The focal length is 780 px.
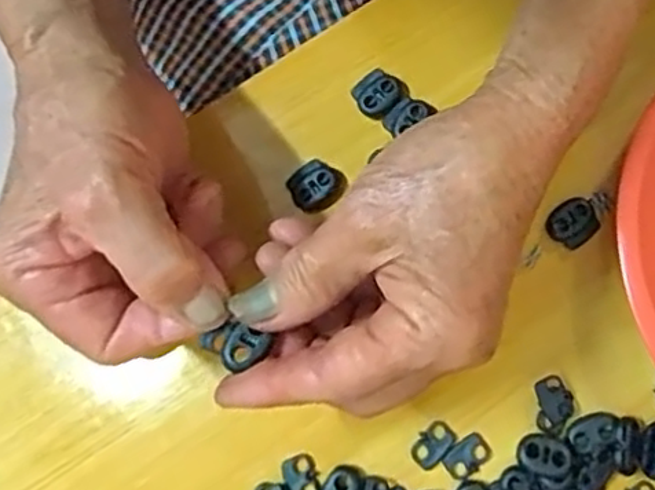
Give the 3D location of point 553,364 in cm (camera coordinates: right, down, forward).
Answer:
(9.4, 4.9, 31.9)

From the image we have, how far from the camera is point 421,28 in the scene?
0.348m

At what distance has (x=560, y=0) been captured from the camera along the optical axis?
0.268 meters

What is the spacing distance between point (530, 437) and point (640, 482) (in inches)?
1.93

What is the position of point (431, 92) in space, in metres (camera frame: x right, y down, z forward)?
(0.047, -0.069, 0.345)

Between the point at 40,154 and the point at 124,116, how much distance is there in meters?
0.029

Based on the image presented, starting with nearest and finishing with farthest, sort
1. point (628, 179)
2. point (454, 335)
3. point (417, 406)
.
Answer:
1. point (454, 335)
2. point (628, 179)
3. point (417, 406)

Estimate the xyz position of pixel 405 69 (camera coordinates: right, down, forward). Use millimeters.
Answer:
(35, -79, 346)

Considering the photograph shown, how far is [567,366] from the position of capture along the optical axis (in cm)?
31.9

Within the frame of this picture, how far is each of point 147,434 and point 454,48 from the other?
0.208 metres

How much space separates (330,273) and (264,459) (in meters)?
0.110

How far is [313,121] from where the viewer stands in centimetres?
35.3

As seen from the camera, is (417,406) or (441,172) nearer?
(441,172)

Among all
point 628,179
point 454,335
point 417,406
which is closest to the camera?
point 454,335

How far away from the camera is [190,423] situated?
351 millimetres

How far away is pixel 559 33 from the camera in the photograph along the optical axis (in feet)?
0.853

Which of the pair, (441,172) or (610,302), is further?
(610,302)

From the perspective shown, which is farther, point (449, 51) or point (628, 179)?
point (449, 51)

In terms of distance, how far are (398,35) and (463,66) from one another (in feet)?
0.109

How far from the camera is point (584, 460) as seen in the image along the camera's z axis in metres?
0.306

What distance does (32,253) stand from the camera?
0.937 ft

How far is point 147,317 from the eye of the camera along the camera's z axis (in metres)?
0.296
